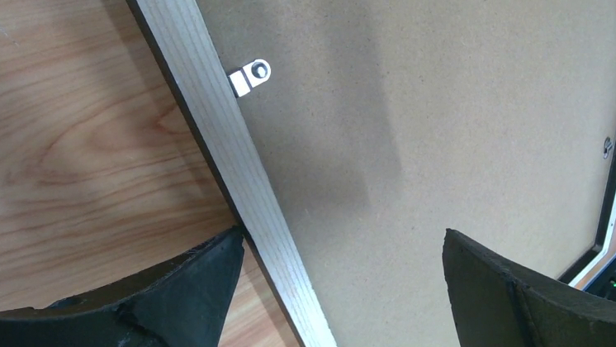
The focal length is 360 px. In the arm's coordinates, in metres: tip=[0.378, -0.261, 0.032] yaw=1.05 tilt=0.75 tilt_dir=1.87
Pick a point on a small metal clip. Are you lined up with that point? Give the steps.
Small metal clip: at (252, 75)
Where the gripper would land if it went straight down: (318, 221)
Offset right in the picture: about -0.027 m
Offset up in the picture: about 0.064 m
Picture right, in the arm's axes = (cos(yaw), sin(yaw)) = (cos(1.05), sin(1.05)) = (0.498, 0.867)
Picture up, in the arm's axes = (-sin(yaw), cos(yaw)) = (-0.867, 0.498)
Move = offset right * picture right + offset up * picture up = -0.027 * (0.498, 0.867) + 0.064 * (-0.867, 0.498) = (-0.069, 0.008) m
Target = tip + move = (0.378, -0.261) + (-0.069, 0.008) = (0.309, -0.253) m
Length of the move = sqrt((-0.069)^2 + 0.008^2) = 0.069 m
Lined up (within 0.02 m)? 0.069 >= 0.02, so no
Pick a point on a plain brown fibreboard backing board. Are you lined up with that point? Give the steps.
Plain brown fibreboard backing board: at (432, 113)
Where the gripper would land if it went straight down: (318, 221)
Offset right in the picture: about 0.066 m
Offset up in the picture: about 0.045 m
Picture right, in the arm's axes = (cos(yaw), sin(yaw)) = (cos(1.05), sin(1.05)) = (0.498, 0.867)
Picture up, in the arm's axes = (-sin(yaw), cos(yaw)) = (-0.867, 0.498)
Move = offset right * picture right + offset up * picture up = 0.066 * (0.498, 0.867) + 0.045 * (-0.867, 0.498) = (-0.006, 0.080) m
Target = tip + move = (0.378, -0.261) + (-0.006, 0.080) = (0.372, -0.181) m
Length of the move = sqrt((-0.006)^2 + 0.080^2) = 0.080 m
Lined up (within 0.02 m)? 0.080 >= 0.02, so no
